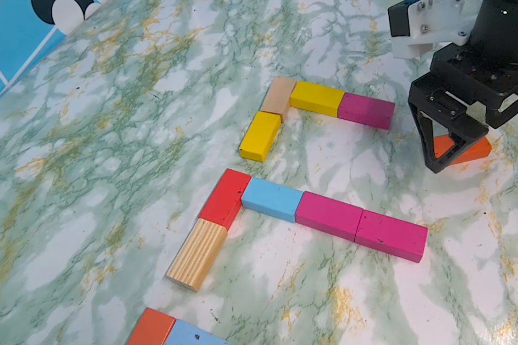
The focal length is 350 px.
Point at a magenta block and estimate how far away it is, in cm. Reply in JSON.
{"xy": [393, 236], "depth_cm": 31.7}
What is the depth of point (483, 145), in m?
0.363
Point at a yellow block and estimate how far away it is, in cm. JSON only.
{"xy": [264, 129], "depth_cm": 39.9}
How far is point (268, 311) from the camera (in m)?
0.306
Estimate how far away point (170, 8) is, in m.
0.577
